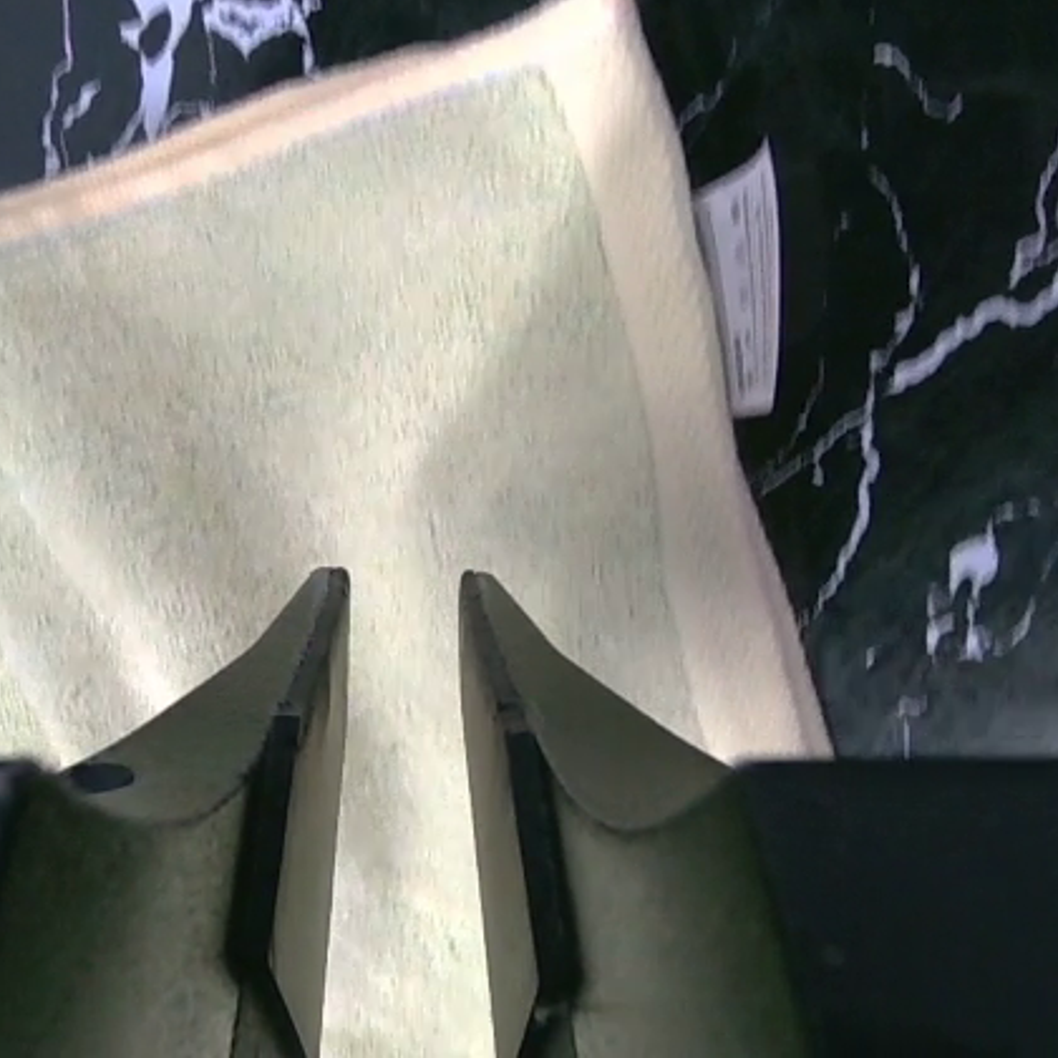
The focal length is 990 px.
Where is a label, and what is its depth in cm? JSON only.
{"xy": [736, 207], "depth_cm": 13.5}
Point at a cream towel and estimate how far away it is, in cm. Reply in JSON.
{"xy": [379, 326], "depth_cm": 16.5}
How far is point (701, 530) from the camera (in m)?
0.148
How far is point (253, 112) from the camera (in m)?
0.164
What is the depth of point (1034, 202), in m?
0.128
